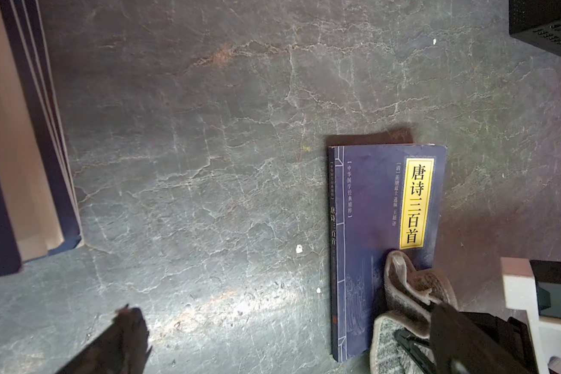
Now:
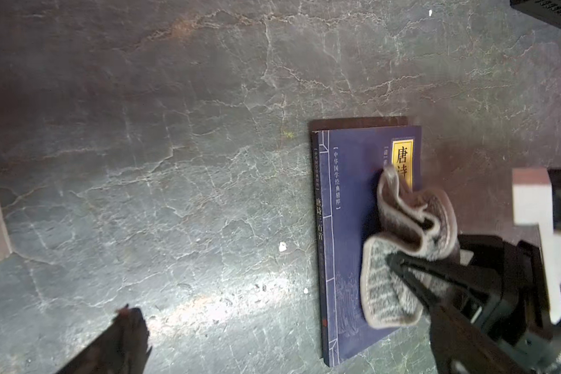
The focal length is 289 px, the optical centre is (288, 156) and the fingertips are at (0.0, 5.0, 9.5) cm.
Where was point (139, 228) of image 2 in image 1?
[180, 226]
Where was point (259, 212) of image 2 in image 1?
[279, 217]
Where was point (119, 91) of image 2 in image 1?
[169, 108]
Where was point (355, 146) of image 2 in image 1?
[367, 161]
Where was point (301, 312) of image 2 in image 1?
[314, 310]
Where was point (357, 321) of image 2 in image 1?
[364, 322]
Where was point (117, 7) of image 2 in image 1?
[170, 39]
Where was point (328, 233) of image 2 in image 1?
[340, 238]
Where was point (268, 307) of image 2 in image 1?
[285, 303]
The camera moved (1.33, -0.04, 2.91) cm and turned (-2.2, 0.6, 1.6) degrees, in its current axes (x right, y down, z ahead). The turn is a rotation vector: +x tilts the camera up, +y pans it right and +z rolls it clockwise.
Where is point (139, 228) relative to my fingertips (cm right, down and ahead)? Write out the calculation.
In image 1: (180, 226)
Lens distortion: small
Without the rotation = (180, 226) rotated by (2.2, -0.6, -1.6) degrees = (179, 218)
Parallax in x = 179 - 139 = 40 px
Pixels from centre = 179 - 288 = -109 px
Depth = (focal length * move right - pixels from centre * move ahead) / parallax = (289 * 1.33 - (-109) * 2.91) / 40 = (384.37 - (-317.19)) / 40 = 701.56 / 40 = 17.5 cm
Right of the camera ~ -9.0 cm
Down from the camera ~ 4.0 cm
Offset = (right, down, depth) - fingertips = (-9.0, 4.0, 17.5) - (0.0, 5.0, 9.5) = (-9.0, -1.0, 8.0) cm
Would the fingertips close on that exact spot? no
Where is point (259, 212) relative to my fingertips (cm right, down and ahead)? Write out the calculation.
In image 1: (279, 217)
Lens distortion: small
Without the rotation = (279, 217) rotated by (2.2, -0.6, -1.6) degrees = (278, 206)
Parallax in x = 278 - 259 = 19 px
Pixels from centre = 278 - 288 = -10 px
Depth = (focal length * move right - pixels from centre * move ahead) / parallax = (289 * 1.33 - (-10) * 2.91) / 19 = (384.37 - (-29.1)) / 19 = 413.47 / 19 = 21.8 cm
Right of the camera ~ -2.2 cm
Down from the camera ~ 3.9 cm
Offset = (right, down, depth) - fingertips = (-2.2, 3.9, 21.8) - (0.0, 5.0, 9.5) = (-2.2, -1.1, 12.3) cm
Would the fingertips close on that exact spot? no
